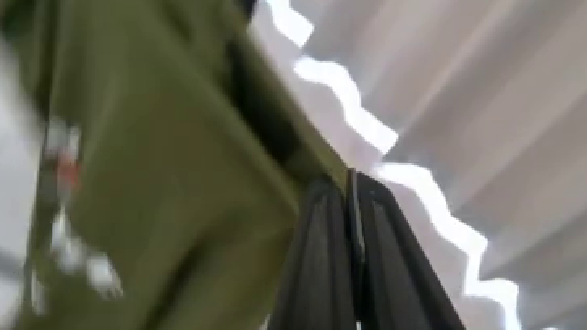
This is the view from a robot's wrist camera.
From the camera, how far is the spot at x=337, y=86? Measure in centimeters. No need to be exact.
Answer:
163 centimeters
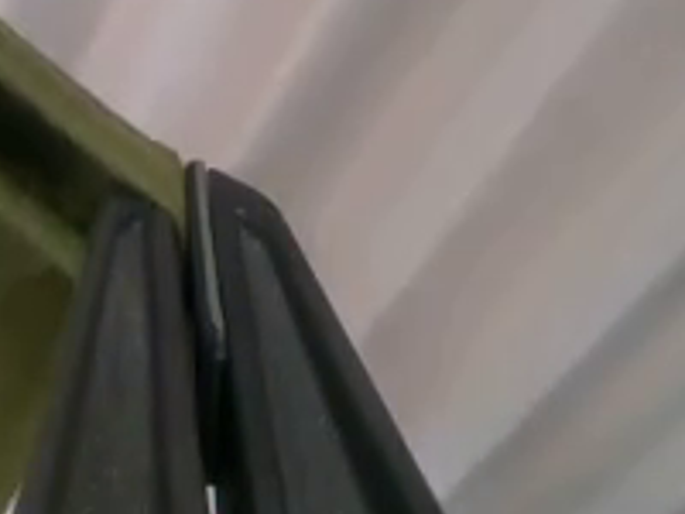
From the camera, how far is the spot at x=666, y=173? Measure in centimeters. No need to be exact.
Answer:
119 centimeters
